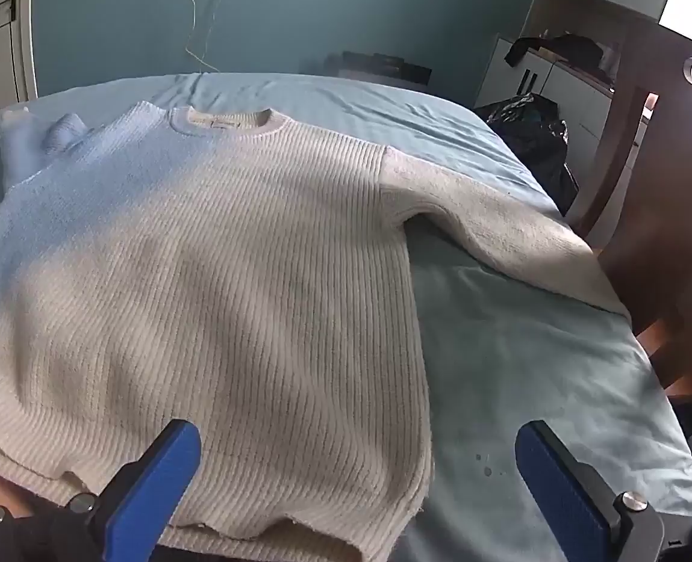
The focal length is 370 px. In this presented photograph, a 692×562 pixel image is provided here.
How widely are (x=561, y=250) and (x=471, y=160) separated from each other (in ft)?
0.75

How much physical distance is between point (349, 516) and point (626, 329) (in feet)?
1.31

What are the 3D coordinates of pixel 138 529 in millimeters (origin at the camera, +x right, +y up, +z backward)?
(-47, -53, -59)

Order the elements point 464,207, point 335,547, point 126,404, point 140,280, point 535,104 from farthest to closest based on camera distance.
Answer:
point 535,104, point 464,207, point 140,280, point 126,404, point 335,547

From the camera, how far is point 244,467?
18.6 centimetres

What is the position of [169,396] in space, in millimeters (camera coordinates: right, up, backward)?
(-112, -70, -207)

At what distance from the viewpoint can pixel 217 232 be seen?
31.8 centimetres

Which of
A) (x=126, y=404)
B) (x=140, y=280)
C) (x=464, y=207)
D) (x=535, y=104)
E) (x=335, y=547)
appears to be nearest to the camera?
(x=335, y=547)

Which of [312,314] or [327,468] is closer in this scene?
[327,468]

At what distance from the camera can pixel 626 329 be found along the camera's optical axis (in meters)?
0.36

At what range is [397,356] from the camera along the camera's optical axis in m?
0.26

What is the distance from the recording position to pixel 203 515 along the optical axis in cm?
15.8

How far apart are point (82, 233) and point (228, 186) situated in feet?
0.52

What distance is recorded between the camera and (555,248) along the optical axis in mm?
428

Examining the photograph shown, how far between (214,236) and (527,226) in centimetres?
37.9

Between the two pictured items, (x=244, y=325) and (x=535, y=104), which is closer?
(x=244, y=325)

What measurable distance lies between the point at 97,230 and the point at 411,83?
1.73 meters

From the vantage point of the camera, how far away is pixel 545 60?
130.8 cm

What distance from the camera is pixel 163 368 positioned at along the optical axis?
0.22 meters

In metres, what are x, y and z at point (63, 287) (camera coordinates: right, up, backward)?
(-0.232, 0.002, -0.241)

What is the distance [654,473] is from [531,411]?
16.5cm

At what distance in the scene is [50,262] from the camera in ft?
0.84
